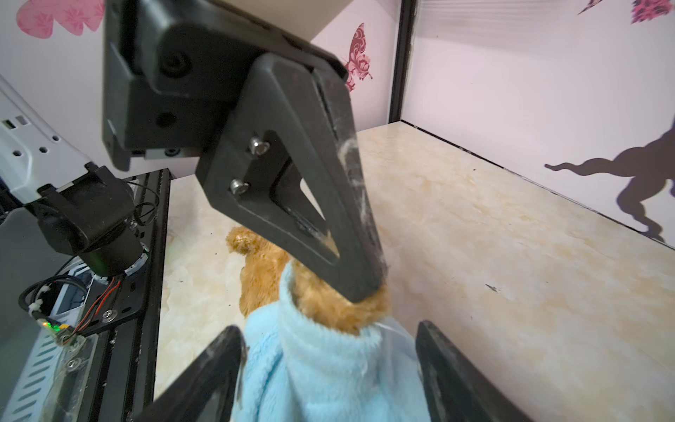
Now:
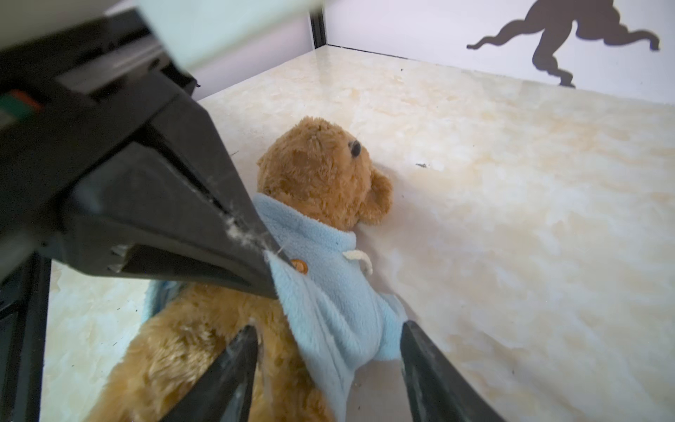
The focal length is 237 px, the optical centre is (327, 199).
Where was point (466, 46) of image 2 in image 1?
[544, 165]
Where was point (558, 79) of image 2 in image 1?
[645, 227]
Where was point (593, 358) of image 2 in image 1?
out of view
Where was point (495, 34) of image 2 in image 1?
[577, 164]
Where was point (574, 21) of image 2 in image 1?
[669, 180]
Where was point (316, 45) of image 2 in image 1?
[392, 120]
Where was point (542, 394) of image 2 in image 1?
out of view
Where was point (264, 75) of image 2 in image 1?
hidden
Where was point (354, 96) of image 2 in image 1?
[426, 186]
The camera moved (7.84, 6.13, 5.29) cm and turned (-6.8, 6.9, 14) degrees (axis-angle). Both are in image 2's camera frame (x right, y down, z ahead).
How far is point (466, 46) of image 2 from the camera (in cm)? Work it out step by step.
Match in image 1: (544, 165)
Lens distortion: small, but non-square pixels can throw off triangulation
Estimated depth: about 49.0 cm
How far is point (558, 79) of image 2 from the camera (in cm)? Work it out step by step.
Match in image 1: (645, 227)
Lens distortion: small, but non-square pixels can throw off triangulation
Estimated depth: about 40.9 cm
